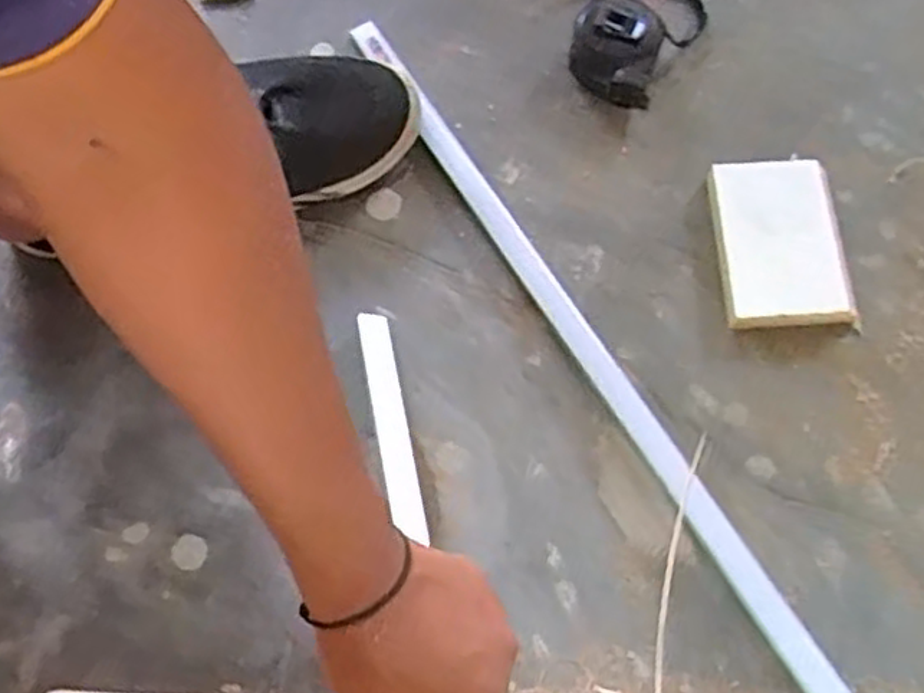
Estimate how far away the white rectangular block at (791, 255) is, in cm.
54.7
